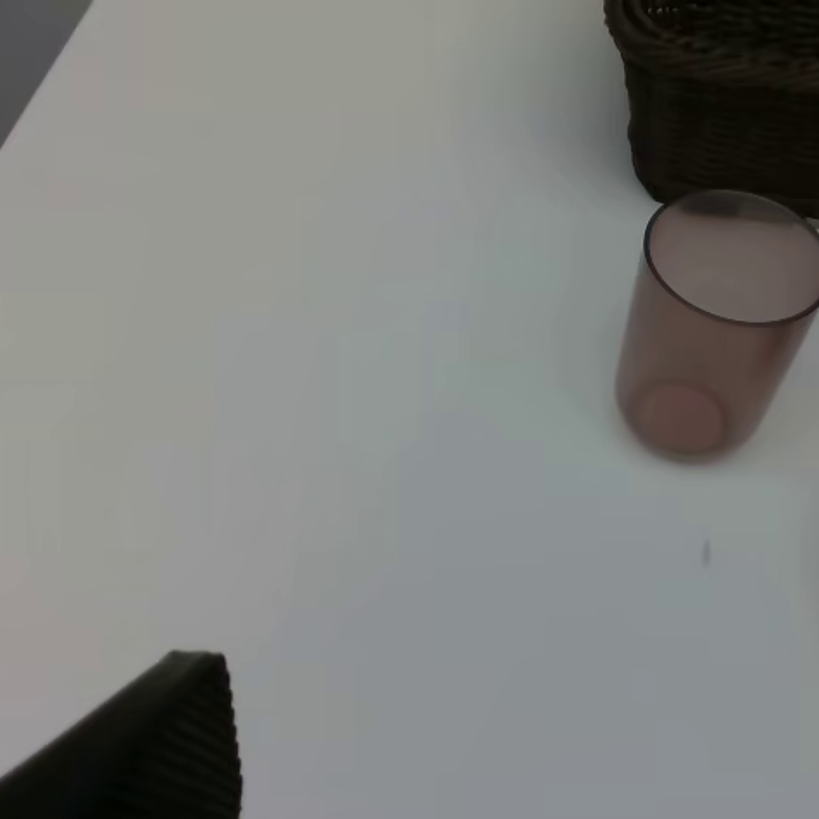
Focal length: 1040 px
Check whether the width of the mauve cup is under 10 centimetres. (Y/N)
Y

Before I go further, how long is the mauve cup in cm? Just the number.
10.6

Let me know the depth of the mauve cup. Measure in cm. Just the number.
40.5

